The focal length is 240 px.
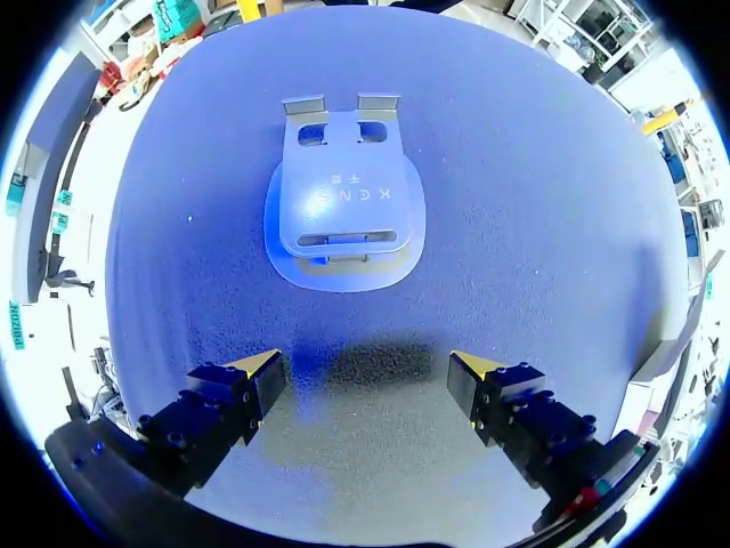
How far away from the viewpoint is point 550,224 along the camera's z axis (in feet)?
0.420

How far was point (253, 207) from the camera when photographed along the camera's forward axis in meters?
0.117

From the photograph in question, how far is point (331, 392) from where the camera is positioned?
11.1 centimetres

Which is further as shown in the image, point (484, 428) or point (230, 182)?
point (230, 182)

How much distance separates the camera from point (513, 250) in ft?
0.407

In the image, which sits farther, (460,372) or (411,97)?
(411,97)

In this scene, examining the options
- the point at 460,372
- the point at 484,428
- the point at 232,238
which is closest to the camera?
the point at 484,428

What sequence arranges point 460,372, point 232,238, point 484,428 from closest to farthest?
1. point 484,428
2. point 460,372
3. point 232,238

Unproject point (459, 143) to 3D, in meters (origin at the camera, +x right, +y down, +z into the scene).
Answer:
(0.057, -0.078, 0.128)

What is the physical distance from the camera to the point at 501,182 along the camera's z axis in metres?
0.128

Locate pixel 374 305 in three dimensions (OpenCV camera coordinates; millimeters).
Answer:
(4, 18, 117)

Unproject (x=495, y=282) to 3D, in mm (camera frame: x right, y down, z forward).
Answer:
(72, 8, 122)

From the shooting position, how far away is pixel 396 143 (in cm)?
10.6

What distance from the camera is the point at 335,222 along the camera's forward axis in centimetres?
10.1

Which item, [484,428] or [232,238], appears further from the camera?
[232,238]

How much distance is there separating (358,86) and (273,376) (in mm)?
177

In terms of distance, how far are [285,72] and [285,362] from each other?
19.2cm

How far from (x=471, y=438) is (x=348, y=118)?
19.9cm

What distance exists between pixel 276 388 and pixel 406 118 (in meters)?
0.167

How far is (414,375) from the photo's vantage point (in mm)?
115

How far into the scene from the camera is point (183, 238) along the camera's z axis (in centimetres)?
11.2

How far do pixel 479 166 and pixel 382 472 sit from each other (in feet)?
0.651

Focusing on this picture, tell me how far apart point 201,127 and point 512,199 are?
0.707ft
